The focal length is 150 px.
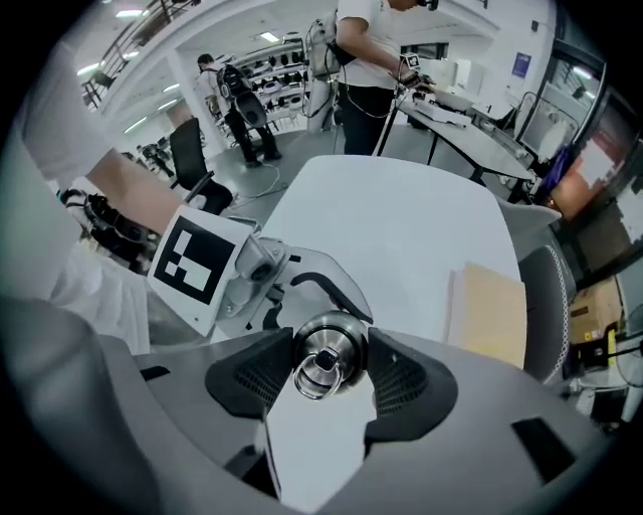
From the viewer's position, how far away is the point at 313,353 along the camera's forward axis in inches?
3.38

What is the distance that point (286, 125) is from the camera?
2546 millimetres

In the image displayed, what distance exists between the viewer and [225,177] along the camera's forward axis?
206.0 centimetres

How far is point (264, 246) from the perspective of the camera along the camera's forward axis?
12.5cm

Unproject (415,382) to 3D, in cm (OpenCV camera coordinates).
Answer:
(3.8, 5.4, 4.8)

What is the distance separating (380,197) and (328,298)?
25.1 centimetres

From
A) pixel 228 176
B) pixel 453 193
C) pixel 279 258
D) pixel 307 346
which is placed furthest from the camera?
pixel 228 176

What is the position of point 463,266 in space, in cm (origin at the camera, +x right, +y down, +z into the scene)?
(25.2, 1.7, 22.5)

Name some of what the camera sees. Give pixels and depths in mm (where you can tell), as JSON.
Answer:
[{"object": "tan flat box", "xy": [487, 311]}, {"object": "lid", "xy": [328, 352], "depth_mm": 82}]

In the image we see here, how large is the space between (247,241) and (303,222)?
0.719 ft

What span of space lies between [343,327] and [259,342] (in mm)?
48

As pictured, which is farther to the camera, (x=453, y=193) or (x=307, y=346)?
(x=453, y=193)

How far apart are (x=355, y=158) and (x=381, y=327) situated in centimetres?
46.0

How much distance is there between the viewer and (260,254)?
0.104m

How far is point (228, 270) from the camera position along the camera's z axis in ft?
0.323

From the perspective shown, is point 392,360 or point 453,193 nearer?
point 392,360

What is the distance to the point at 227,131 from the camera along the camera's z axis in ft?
8.037

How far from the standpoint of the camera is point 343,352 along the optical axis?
86 mm
